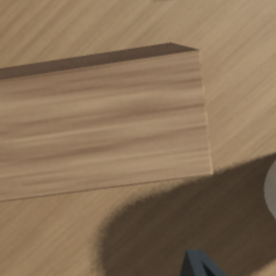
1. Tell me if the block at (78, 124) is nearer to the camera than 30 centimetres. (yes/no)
yes
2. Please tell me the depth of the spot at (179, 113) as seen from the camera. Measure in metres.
0.200 metres
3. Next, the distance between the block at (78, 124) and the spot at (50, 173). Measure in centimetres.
2.7 centimetres
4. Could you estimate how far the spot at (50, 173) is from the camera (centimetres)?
20.0 centimetres
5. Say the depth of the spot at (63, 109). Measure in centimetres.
19.3 centimetres
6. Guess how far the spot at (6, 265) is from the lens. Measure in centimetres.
28.3 centimetres
